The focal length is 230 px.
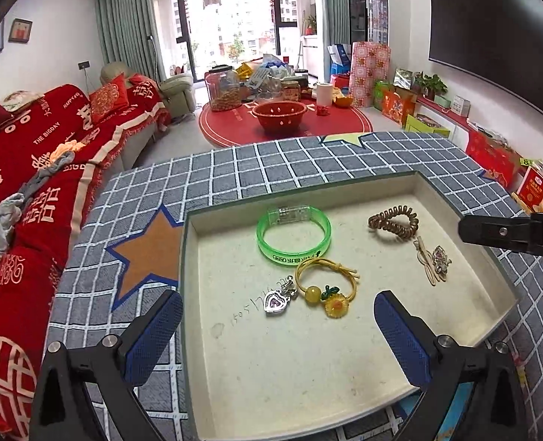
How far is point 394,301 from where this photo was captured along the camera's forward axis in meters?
0.091

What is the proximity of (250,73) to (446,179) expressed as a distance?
4.272ft

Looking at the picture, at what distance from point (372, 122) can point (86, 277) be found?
7.396 ft

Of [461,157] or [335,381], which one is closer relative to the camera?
[335,381]

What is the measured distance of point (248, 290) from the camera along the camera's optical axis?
0.645ft

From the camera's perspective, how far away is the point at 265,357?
0.152 meters

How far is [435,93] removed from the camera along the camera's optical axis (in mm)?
1590

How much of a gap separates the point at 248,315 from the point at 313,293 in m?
0.057

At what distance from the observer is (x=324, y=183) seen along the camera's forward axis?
245 millimetres

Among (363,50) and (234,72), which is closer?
(234,72)

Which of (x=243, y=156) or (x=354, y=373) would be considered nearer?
(x=354, y=373)

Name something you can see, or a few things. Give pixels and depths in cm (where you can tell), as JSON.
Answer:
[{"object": "silver heart pendant", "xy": [275, 300], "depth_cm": 18.0}, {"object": "clear green bangle", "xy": [294, 237]}, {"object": "sunflower charm", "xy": [326, 288], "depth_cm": 17.5}, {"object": "brown spiral hair tie", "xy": [393, 222]}, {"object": "shallow cream-lined tray", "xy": [187, 269], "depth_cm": 19.3}, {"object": "grey checked tabletop", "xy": [238, 171], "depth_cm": 34.3}]

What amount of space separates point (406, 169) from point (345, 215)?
0.553 feet

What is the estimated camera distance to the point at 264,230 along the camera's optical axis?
0.783ft

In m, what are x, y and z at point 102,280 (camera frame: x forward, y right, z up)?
(0.214, -0.202, -0.070)

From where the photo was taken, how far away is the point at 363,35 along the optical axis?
204.4 centimetres

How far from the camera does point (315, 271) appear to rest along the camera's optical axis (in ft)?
0.663

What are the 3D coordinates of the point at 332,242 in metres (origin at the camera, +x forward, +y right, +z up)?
(0.225, 0.062, -0.022)
